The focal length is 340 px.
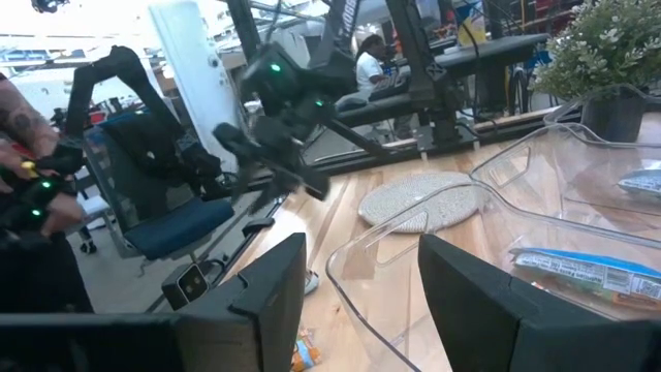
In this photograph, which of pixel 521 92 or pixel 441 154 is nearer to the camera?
pixel 441 154

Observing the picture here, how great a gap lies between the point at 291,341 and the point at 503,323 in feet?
0.166

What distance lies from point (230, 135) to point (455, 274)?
1.444ft

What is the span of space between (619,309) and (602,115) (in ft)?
1.090

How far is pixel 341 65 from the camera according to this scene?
0.505 metres

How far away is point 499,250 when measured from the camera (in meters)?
0.372

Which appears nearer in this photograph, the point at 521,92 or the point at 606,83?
the point at 606,83

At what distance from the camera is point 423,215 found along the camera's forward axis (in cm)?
48.8

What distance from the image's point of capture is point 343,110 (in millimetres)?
1233

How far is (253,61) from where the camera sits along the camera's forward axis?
46.0 centimetres

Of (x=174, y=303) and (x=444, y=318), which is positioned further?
(x=174, y=303)

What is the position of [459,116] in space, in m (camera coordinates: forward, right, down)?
(0.733, 0.279, -0.157)

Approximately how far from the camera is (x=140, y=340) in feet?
0.118

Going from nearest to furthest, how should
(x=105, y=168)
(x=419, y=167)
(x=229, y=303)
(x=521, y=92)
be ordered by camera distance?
(x=229, y=303) → (x=419, y=167) → (x=521, y=92) → (x=105, y=168)

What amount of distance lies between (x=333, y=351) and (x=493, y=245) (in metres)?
0.216

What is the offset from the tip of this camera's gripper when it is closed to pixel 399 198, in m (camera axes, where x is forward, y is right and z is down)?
(0.447, 0.101, -0.001)

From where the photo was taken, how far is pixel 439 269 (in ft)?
0.296

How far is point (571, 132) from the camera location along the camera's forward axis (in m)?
0.386

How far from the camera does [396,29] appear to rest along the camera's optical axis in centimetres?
64.1

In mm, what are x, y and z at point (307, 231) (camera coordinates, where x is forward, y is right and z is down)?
(566, -40, 74)

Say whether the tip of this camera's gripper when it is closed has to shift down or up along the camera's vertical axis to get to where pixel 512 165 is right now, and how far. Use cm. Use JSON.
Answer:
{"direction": "up", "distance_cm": 4.4}

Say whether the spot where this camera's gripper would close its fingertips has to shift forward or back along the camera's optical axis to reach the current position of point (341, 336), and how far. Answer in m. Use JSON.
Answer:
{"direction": "forward", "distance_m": 0.221}

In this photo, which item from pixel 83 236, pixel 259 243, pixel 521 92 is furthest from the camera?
pixel 83 236

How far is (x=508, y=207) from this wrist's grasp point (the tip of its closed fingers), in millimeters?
231

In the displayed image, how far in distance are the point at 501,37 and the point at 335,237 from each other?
1245 mm

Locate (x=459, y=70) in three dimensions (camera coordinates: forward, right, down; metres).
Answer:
(1.120, 0.427, -0.392)

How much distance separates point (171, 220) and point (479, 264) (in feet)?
6.556
